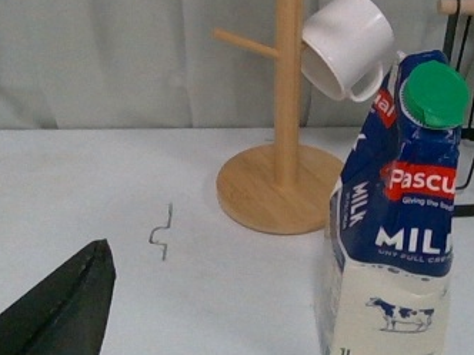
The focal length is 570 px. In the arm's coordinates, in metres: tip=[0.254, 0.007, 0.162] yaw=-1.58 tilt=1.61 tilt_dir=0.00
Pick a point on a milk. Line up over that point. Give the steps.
Milk: at (391, 248)
Spot straight below the gripper: below the image
Error right in the image: about 0.050 m
Error up in the image: about 0.143 m
Image right, in the arm's axes = (cos(yaw), sin(yaw)) = (cos(-1.58), sin(-1.58)) = (-0.009, -1.000)
Image up, in the arm's axes = (-sin(yaw), cos(yaw)) = (1.000, -0.009)
Move = error right * image right + error up * image up = 0.050 * (-0.009, -1.000) + 0.143 * (1.000, -0.009) = (0.143, -0.051) m
New position = tip + move = (0.254, 0.007) + (0.143, -0.051) = (0.397, -0.044) m
Length of the move = sqrt(0.143^2 + (-0.051)^2) = 0.152 m
Lined up to begin with (within 0.02 m)? 0.152 >= 0.02, so no
